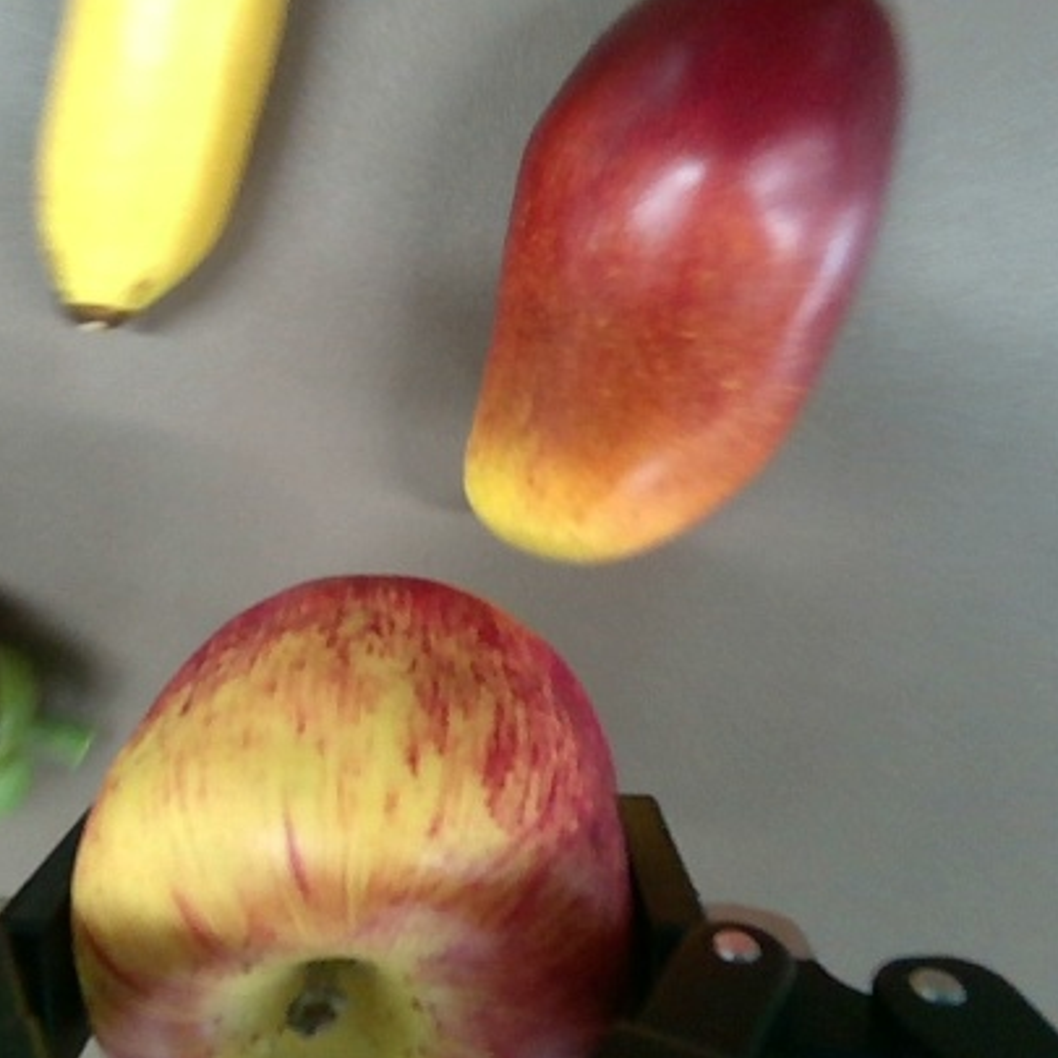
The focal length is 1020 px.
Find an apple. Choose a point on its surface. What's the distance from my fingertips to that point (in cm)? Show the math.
Where the fingertips would meet: pixel (375, 867), depth: about 16.4 cm
Apple: pixel (353, 876), depth: about 10.5 cm
Forward = object depth - fingertip depth = 10.5 - 16.4 = -5.9 cm
Right of the fingertips: about 0.1 cm
Down from the fingertips: about -2.1 cm
Straight-line distance = sqrt(forward^2 + right^2 + down^2) = sqrt((-5.9)^2 + 0.1^2 + (-2.1)^2) = 6.3 cm
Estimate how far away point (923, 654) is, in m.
0.25
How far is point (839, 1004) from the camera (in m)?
0.10
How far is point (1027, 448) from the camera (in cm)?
23.6
